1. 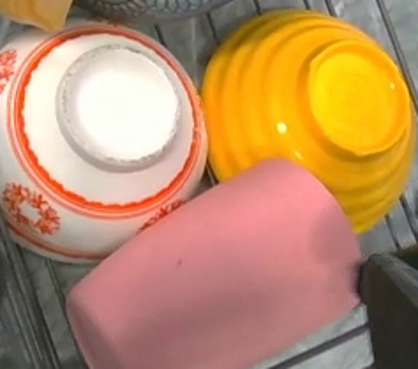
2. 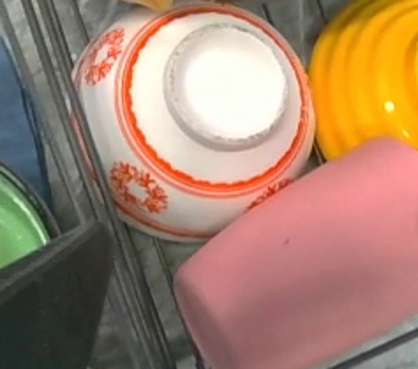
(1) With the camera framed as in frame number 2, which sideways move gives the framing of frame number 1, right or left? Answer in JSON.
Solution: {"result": "right"}
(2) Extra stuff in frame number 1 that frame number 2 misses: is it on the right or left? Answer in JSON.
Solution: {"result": "right"}
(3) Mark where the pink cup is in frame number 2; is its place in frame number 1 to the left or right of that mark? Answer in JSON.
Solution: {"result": "left"}
